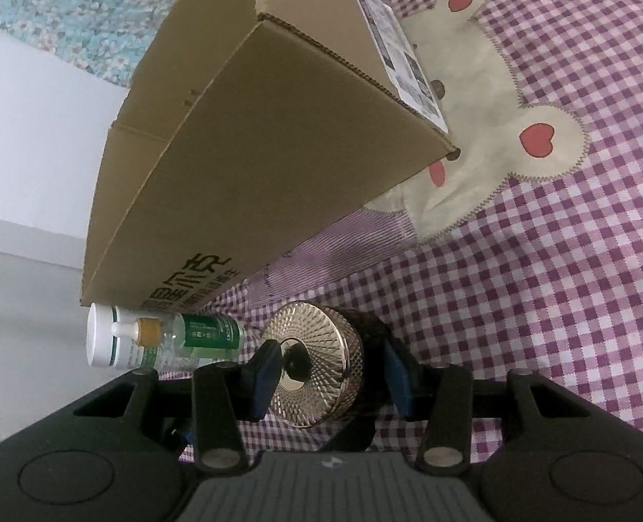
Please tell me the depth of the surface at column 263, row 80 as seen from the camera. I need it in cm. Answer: 11.4 centimetres
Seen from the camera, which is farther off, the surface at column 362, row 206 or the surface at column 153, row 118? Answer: The surface at column 153, row 118
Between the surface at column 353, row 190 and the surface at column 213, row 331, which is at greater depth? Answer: The surface at column 213, row 331
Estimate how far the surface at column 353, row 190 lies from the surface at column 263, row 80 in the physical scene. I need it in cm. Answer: 8.4 centimetres
